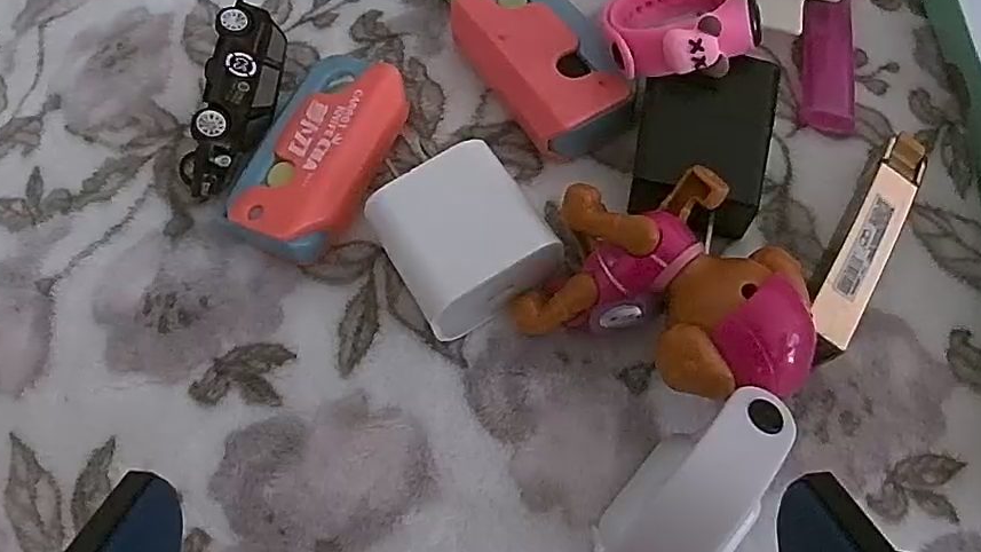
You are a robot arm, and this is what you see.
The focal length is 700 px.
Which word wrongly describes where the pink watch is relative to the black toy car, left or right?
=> left
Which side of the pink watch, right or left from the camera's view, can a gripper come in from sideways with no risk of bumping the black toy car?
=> right
